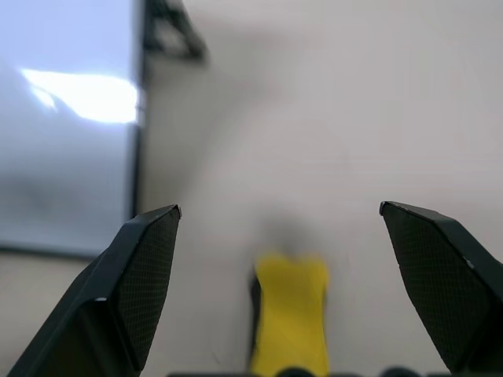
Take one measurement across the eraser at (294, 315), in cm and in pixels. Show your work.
Actual size ≈ 3.8 cm
Edge pixels: (253, 315), (324, 315)
Size in pixels = 324 - 253 = 71 px
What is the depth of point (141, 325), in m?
0.069
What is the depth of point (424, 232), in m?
0.079
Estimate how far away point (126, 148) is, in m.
0.161
